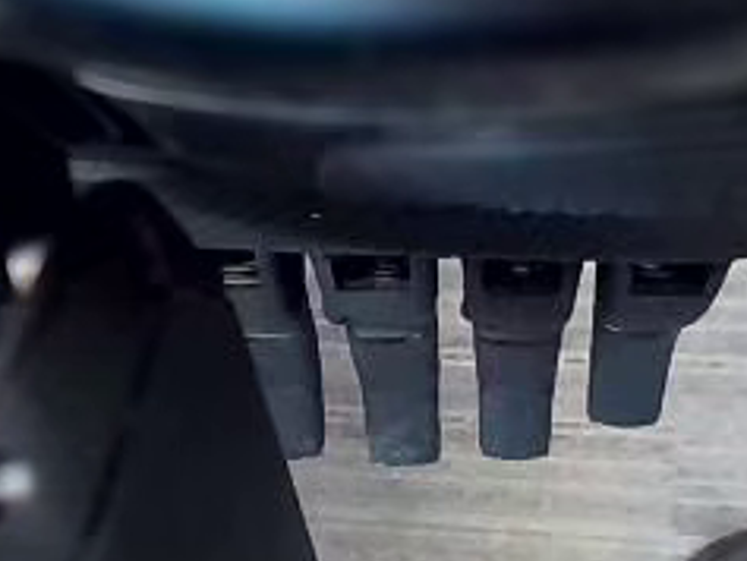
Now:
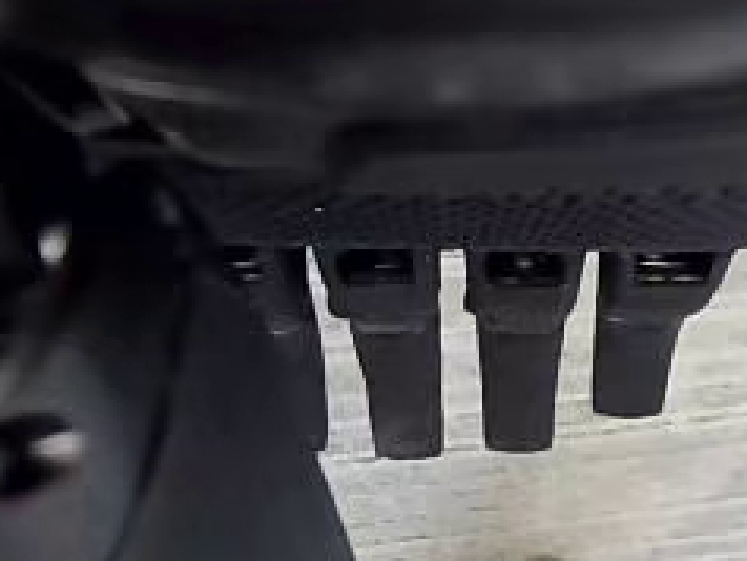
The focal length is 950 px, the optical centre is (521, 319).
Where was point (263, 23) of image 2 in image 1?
on the gripper
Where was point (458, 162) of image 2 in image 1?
on the gripper
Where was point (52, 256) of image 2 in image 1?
on the gripper
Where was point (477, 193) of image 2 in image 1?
on the gripper
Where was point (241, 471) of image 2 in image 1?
on the gripper
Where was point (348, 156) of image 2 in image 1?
on the gripper
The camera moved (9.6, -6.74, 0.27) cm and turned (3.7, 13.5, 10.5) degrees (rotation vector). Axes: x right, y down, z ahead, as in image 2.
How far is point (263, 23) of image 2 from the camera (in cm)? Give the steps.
Match in image 1: it moves with the camera, so can't triangulate
Depth by eye ≈ 5.4 cm
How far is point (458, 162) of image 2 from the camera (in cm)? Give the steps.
Match in image 1: it moves with the camera, so can't triangulate
Depth by eye ≈ 7.5 cm
